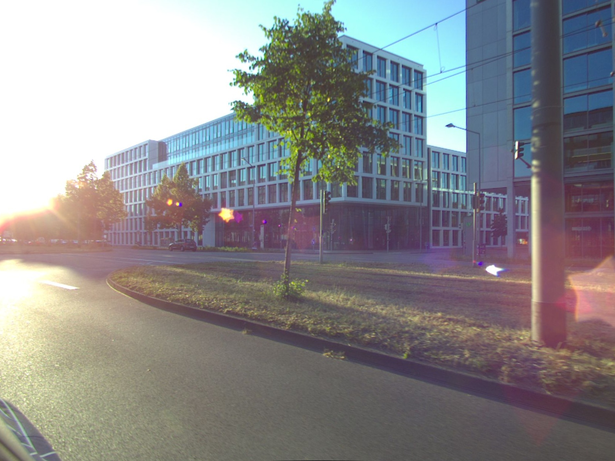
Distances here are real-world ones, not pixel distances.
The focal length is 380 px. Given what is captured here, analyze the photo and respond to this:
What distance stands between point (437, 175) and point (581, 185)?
116 feet

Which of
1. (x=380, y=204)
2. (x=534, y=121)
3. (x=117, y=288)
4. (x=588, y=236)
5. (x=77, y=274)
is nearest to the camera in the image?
(x=534, y=121)

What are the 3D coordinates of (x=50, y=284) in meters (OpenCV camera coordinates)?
(-8.05, 1.63, 12.34)

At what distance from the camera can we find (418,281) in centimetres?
1125

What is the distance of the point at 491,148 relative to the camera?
38.1m

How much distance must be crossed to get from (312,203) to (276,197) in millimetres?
7822

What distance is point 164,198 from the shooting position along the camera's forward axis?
2098 inches

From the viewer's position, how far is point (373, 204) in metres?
53.3

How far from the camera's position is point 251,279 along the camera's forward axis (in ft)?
39.7

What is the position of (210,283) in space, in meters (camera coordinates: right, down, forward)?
(-2.51, 1.34, 10.06)

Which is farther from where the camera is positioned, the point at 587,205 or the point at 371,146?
the point at 587,205

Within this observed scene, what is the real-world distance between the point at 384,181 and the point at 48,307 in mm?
50128

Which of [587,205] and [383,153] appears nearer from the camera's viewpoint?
[383,153]

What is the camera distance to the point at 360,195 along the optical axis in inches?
2037

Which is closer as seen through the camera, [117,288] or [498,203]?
[117,288]

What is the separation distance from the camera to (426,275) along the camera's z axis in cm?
1301

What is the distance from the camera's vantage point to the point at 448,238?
69361mm

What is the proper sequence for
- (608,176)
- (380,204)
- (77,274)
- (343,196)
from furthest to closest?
(380,204), (343,196), (608,176), (77,274)

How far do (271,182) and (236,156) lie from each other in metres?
10.6

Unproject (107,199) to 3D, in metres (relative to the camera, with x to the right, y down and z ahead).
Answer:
(-23.87, -3.64, 46.78)

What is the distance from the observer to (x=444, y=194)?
69035mm

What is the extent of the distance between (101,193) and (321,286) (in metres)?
44.9

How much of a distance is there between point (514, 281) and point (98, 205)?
48.0m
